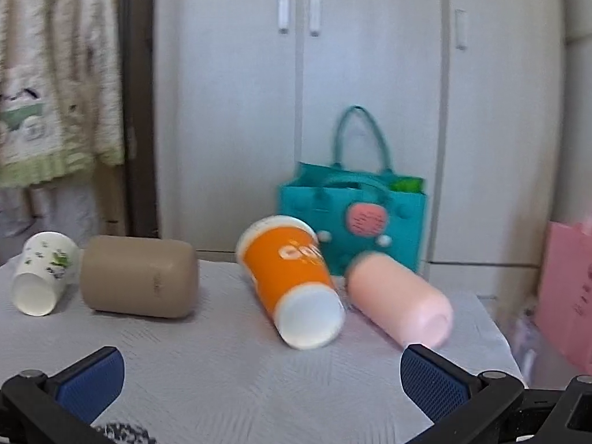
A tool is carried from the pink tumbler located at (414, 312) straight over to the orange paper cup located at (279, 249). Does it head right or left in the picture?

left

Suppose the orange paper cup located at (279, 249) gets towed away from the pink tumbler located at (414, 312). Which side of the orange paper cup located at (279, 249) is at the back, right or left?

right

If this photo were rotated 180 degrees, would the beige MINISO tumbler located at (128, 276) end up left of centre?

no

